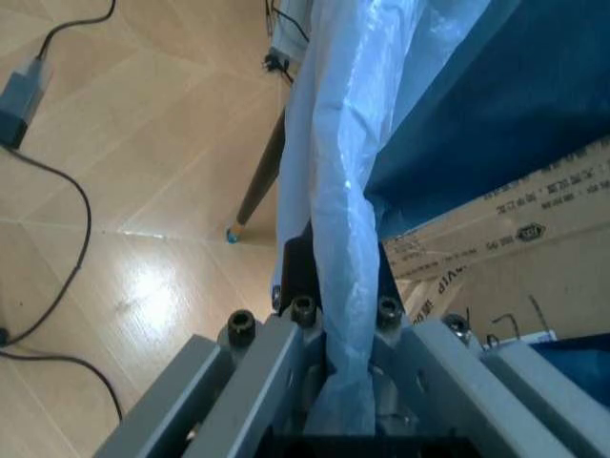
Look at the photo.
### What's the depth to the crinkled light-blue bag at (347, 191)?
About 0.097 m.

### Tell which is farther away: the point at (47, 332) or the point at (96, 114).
Looks like the point at (96, 114).

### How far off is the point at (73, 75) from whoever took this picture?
0.760 m or so.

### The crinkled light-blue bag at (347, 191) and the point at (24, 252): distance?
It comes to 0.826 m.

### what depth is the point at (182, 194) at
0.792 m from the camera.

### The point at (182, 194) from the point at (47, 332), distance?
0.357 m

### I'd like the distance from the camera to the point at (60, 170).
About 0.705 m.

